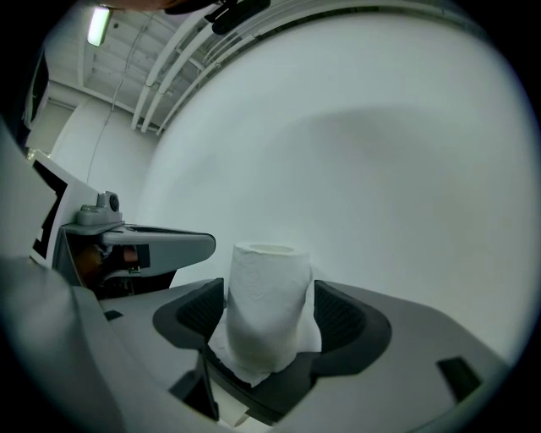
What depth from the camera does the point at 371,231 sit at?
0.107 meters

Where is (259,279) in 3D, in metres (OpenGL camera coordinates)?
(-0.008, -0.041, -0.078)

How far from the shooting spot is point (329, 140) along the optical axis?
14.0 cm

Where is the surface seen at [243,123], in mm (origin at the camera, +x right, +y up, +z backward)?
(-60, 200, -235)

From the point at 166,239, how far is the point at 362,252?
17.9 cm

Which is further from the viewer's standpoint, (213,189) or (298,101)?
(213,189)

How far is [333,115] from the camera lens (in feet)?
0.459

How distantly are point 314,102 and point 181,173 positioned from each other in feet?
1.377

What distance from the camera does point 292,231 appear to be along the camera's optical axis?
14.9cm

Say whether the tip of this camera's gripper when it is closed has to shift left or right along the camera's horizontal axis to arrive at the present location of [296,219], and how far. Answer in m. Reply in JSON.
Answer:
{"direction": "right", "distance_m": 0.037}

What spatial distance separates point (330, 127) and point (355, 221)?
0.126 m

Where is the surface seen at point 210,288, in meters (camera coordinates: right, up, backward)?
(-0.037, -0.044, -0.068)

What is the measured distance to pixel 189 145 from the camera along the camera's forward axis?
0.381m

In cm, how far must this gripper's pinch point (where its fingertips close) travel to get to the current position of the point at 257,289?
2.9

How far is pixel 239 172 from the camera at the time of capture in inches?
8.28

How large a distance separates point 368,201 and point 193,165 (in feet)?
1.341

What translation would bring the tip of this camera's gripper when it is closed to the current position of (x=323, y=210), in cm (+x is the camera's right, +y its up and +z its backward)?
(6.5, 6.0, -2.8)

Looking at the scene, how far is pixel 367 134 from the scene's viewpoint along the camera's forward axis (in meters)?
0.116

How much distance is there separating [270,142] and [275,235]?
5.68 inches

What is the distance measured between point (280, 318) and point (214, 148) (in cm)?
34.0

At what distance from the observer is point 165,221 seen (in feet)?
1.178

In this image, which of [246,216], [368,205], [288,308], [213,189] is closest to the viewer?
[288,308]

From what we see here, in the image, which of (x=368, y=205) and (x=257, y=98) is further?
(x=257, y=98)

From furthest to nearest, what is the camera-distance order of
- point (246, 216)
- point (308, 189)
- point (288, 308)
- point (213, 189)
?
point (213, 189) > point (246, 216) > point (308, 189) > point (288, 308)

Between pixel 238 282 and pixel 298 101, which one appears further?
pixel 298 101

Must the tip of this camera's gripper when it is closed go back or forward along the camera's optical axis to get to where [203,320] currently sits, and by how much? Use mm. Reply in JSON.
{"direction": "back", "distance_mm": 51}

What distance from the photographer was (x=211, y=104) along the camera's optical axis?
0.385m
